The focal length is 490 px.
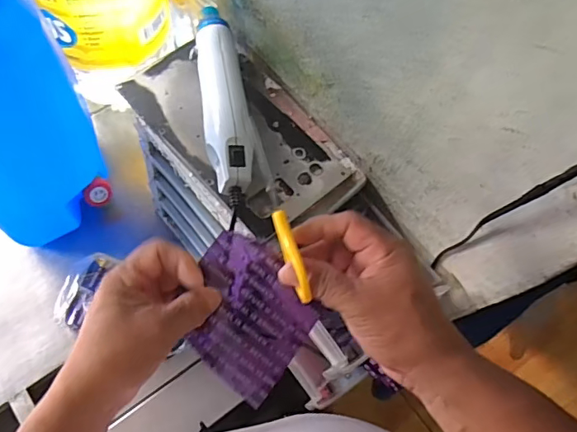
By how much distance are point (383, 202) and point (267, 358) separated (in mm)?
234

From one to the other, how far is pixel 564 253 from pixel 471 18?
0.18 m

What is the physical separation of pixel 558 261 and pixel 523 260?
29 millimetres

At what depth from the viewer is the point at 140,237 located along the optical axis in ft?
2.46

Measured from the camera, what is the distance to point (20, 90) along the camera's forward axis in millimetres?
465

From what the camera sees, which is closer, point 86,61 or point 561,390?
point 86,61

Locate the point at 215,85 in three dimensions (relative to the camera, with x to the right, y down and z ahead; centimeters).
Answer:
(-7.4, -13.0, 48.9)

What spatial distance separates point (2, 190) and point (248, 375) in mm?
383

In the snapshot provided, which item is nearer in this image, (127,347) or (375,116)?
(127,347)

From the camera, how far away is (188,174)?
490mm

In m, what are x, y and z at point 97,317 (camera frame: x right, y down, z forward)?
(-0.126, 0.067, 0.312)

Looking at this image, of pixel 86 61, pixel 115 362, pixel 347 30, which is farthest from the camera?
pixel 86 61

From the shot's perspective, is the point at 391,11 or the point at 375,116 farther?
the point at 375,116

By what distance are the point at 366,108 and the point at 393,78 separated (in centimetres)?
5.2

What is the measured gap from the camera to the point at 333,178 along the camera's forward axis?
507 millimetres

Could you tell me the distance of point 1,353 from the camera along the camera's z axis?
2.010ft

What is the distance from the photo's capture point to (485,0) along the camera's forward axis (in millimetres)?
308

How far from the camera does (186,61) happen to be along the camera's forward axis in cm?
54.5

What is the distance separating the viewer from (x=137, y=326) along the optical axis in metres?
0.31

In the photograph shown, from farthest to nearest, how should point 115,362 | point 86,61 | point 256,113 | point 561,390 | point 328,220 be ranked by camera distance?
point 561,390
point 86,61
point 256,113
point 328,220
point 115,362

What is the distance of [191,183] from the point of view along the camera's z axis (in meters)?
0.49

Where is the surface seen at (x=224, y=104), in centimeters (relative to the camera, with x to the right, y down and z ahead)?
(-6.4, -10.8, 47.7)

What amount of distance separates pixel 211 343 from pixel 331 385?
342 mm
